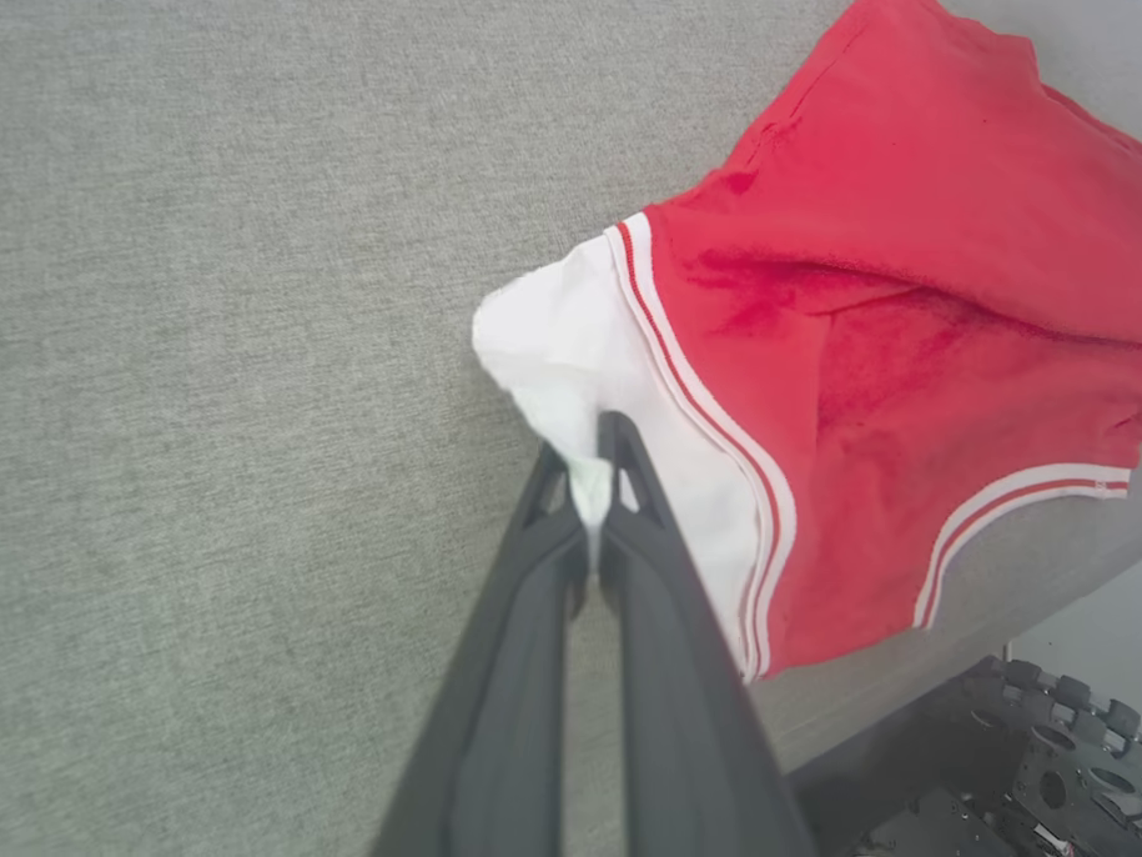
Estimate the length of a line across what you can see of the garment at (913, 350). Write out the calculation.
Actual size ≈ 20.1 cm
Endpoints: (736, 145), (1042, 498)
Size in the image = √((1042 − 736)² + (498 − 145)²) = 467 px
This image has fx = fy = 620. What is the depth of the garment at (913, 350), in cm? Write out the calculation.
Distance = focal length × actual size / size in the image = 620 × 20.1 / 467 = 26.7 cm
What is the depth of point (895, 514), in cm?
22.6
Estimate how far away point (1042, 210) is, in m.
0.29
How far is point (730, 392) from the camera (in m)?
0.21
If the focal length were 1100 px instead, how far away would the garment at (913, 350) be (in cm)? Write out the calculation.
Distance = focal length × actual size / size in the image = 1100 × 20.1 / 467 = 47.3 cm
